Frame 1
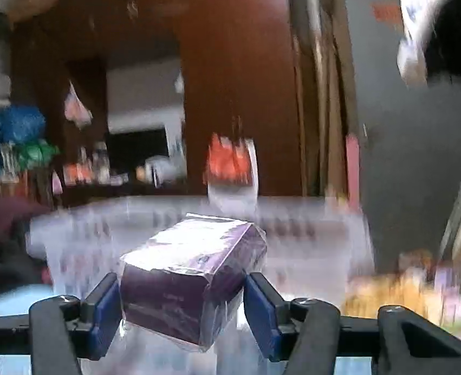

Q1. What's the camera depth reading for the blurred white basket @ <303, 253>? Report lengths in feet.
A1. 0.8 ft

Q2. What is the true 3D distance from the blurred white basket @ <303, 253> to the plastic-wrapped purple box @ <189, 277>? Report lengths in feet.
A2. 0.5 ft

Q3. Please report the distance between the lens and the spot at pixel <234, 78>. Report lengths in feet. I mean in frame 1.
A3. 8.1 ft

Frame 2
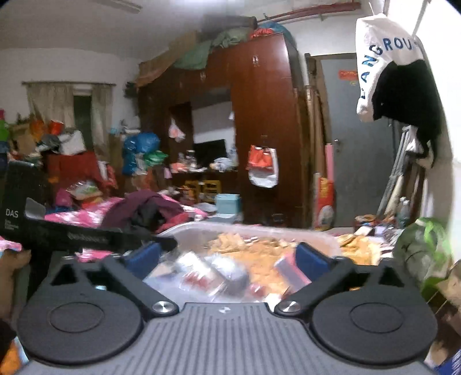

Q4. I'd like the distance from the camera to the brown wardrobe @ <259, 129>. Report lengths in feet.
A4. 7.6 ft

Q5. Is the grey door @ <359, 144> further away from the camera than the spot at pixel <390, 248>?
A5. yes

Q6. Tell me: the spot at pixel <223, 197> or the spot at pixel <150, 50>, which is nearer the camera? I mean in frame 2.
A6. the spot at pixel <223, 197>

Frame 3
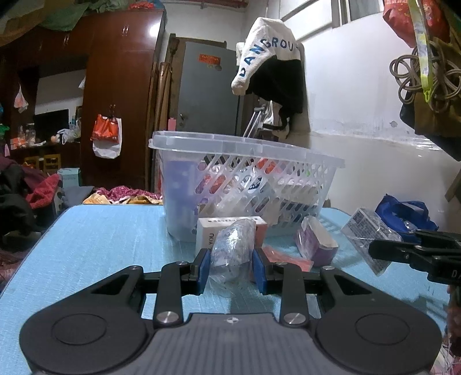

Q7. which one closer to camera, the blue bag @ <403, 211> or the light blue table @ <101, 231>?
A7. the light blue table

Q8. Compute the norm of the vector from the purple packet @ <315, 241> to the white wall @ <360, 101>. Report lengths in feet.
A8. 3.0 ft

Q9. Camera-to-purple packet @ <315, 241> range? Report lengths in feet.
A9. 0.8 ft

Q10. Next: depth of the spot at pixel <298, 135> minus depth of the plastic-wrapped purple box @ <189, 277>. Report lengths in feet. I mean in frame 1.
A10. 7.3 ft

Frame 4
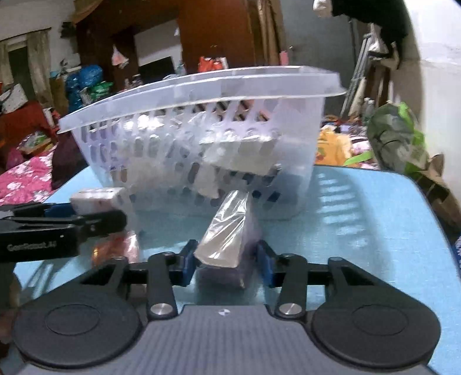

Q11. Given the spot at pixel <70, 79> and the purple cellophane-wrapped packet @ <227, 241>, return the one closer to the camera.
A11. the purple cellophane-wrapped packet @ <227, 241>

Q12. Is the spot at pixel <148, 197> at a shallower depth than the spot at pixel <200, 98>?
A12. no

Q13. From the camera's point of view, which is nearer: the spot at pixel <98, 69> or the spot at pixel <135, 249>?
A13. the spot at pixel <135, 249>

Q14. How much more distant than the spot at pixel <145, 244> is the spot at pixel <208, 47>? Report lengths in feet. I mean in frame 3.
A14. 6.1 ft

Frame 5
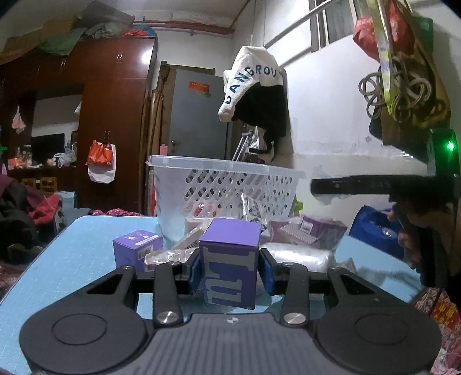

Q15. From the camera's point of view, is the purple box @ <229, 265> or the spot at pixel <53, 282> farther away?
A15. the spot at pixel <53, 282>

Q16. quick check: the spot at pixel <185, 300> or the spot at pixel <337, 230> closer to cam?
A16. the spot at pixel <185, 300>

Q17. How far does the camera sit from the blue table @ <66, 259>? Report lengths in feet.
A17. 0.7 ft

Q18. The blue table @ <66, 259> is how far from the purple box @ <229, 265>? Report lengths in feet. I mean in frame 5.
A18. 0.7 ft

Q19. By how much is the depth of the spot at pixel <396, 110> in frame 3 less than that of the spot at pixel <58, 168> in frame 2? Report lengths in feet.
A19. 5.4 ft

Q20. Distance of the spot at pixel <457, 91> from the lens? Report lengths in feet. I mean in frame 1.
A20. 7.3 ft

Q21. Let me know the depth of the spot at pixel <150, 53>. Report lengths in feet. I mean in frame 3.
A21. 5.7 ft

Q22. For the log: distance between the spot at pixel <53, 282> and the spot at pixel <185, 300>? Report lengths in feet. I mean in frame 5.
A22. 0.5 ft

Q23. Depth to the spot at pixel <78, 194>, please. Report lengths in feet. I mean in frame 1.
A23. 10.0 ft

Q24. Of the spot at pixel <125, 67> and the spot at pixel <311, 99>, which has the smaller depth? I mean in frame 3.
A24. the spot at pixel <311, 99>

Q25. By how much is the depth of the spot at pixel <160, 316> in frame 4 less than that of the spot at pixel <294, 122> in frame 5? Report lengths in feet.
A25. 4.0 ft

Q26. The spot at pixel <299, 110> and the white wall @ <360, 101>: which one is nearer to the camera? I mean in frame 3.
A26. the white wall @ <360, 101>

